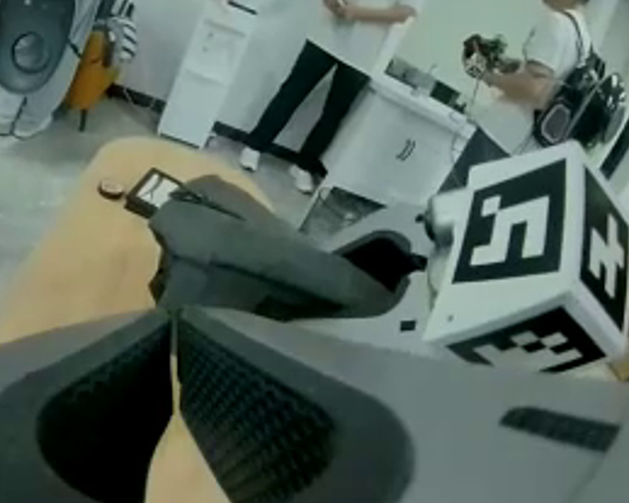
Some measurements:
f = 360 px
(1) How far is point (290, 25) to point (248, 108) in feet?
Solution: 1.9
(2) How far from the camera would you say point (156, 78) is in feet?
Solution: 6.2
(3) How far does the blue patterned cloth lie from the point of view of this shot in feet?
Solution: not in view
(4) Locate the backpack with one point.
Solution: (263, 270)
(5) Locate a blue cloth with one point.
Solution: no blue cloth in this image
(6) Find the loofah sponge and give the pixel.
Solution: no loofah sponge in this image
